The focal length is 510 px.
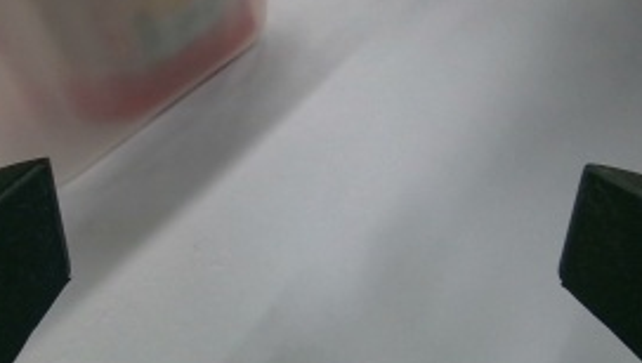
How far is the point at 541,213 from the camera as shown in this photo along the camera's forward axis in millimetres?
177

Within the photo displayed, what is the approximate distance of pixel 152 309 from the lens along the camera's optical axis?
6.01 inches

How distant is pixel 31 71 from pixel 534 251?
0.162m

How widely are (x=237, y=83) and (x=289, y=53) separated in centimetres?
2.8

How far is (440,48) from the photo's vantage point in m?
0.226

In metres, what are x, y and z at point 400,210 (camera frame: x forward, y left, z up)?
(0.176, -0.026, -0.010)

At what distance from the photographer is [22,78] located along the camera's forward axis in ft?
0.455

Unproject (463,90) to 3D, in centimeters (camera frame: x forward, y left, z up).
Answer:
(21.1, -5.7, 3.6)

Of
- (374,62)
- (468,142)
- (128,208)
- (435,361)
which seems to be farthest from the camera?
(374,62)

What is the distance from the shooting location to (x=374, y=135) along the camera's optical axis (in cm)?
19.6

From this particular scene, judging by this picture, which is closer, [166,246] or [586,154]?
[166,246]

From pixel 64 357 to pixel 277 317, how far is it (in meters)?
0.064

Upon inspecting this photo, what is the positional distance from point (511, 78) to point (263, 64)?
4.02 inches

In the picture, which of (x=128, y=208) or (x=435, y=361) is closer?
(x=435, y=361)

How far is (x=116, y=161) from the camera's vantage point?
186mm

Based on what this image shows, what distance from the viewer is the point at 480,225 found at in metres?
0.174

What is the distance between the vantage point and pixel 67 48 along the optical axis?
0.472ft

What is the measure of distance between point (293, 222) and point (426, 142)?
0.197 feet

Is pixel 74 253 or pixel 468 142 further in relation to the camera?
pixel 468 142

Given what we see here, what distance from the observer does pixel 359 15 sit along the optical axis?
239 millimetres

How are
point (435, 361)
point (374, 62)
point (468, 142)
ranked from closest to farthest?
1. point (435, 361)
2. point (468, 142)
3. point (374, 62)

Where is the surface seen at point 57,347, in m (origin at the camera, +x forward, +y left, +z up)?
(0.145, 0.078, -0.049)
